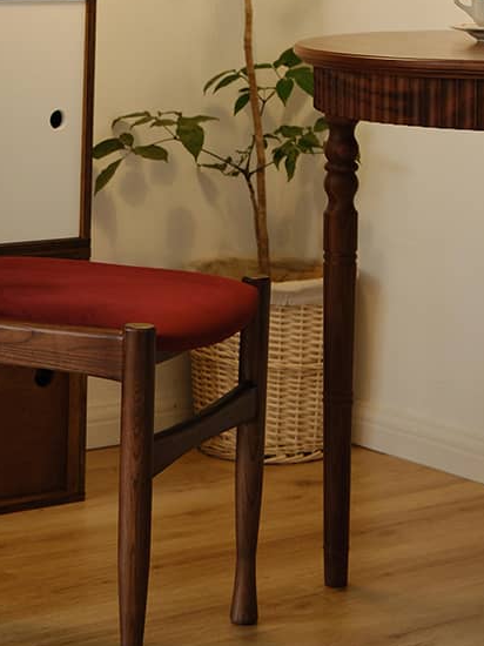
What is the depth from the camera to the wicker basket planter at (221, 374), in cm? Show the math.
Edge pixels: (274, 261), (273, 465)
Physical size parallel to the image plane: about 36.6 cm
Size in pixels = sqrt((274 - 273)^2 + (465 - 261)^2) = 204 px
Focal length: about 1640 px
Distance = focal length * physical size / size in pixels = 1640 * 36.6 / 204 = 294.2 cm
